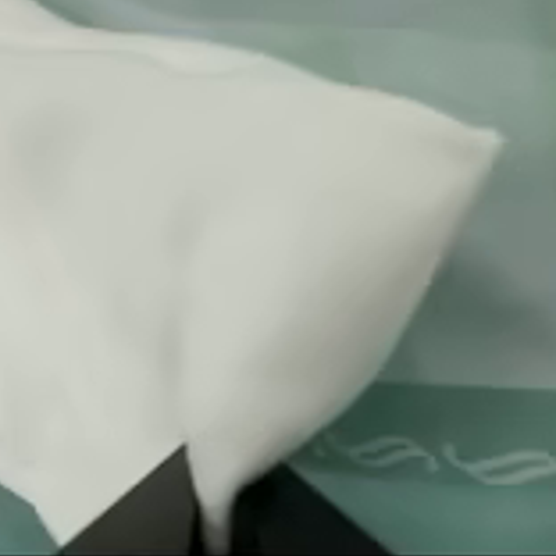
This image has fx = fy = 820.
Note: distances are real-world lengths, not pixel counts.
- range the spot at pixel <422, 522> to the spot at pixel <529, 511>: 2.8cm
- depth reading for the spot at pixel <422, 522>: 20.0cm
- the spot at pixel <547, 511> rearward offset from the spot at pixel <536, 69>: 2.6cm
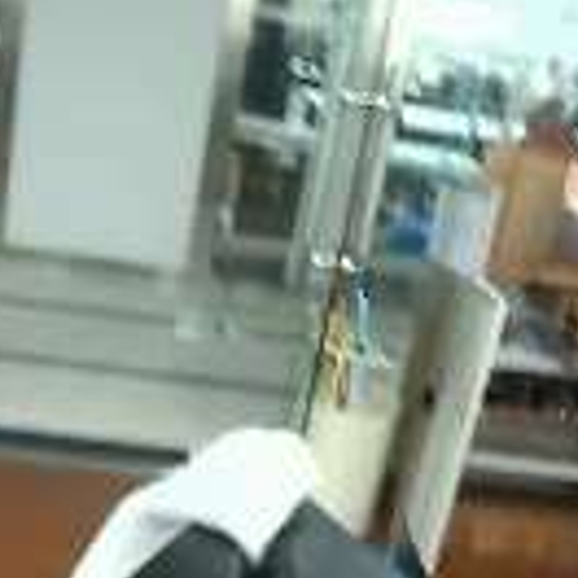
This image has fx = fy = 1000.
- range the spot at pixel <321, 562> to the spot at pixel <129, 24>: 258.1cm
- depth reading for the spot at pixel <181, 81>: 264.8cm
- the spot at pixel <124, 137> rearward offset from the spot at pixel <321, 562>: 253.5cm
